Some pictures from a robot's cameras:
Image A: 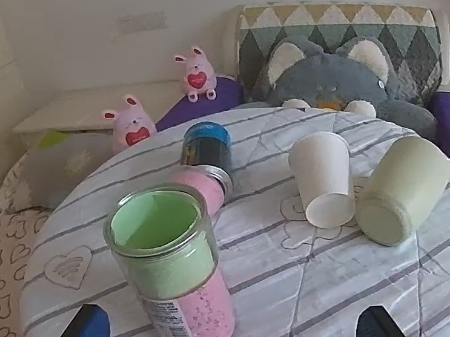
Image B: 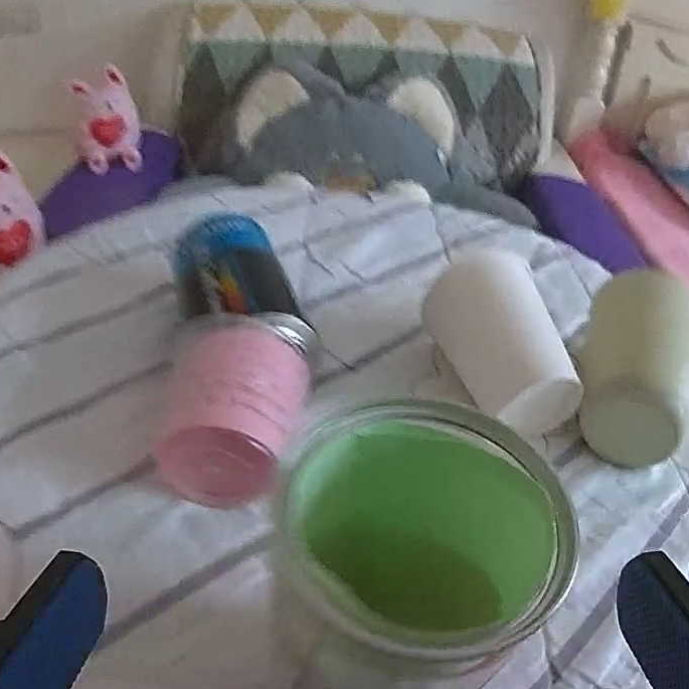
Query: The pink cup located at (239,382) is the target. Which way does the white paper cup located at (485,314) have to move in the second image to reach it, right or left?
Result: Left.
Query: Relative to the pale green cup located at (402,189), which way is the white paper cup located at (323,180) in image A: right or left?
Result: Left.
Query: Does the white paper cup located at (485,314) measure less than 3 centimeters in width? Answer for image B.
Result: No.
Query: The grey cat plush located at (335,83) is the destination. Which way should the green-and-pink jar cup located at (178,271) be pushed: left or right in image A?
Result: Right.
